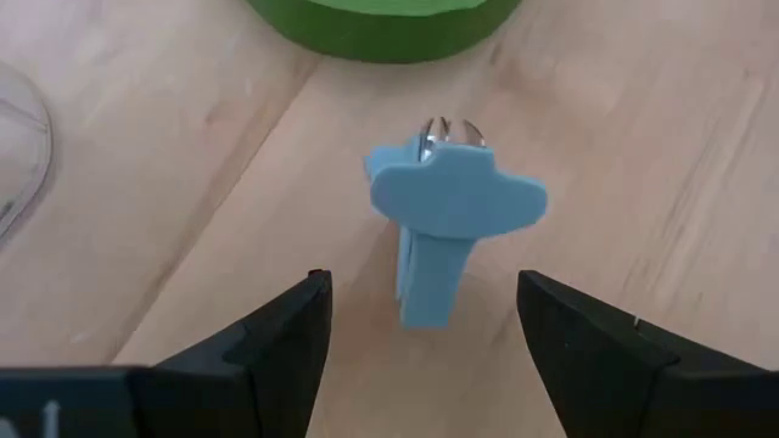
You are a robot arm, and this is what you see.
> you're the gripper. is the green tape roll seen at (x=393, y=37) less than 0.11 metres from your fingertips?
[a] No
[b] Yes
[b] Yes
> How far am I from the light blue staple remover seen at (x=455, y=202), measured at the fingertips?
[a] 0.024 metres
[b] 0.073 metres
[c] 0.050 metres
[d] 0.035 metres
[d] 0.035 metres
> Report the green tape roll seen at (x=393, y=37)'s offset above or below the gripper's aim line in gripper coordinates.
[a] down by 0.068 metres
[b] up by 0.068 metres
[b] up by 0.068 metres
